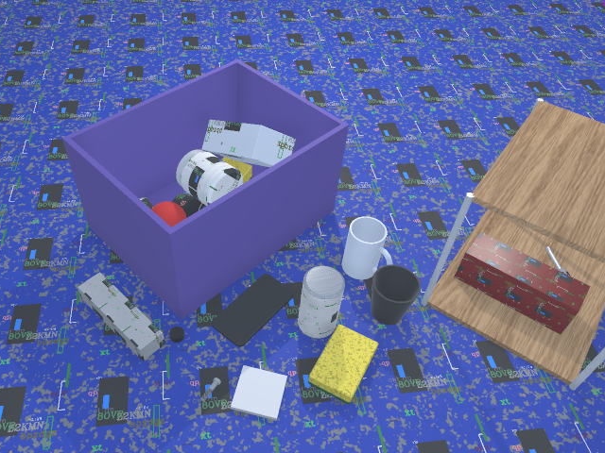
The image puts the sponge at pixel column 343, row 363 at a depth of 87 cm.
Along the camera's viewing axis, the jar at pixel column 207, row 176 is 89 cm out.
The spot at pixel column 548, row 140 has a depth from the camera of 91 cm.
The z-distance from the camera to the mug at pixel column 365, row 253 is 97 cm.
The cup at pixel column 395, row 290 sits 97 cm from the camera.
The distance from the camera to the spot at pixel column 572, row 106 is 149 cm.
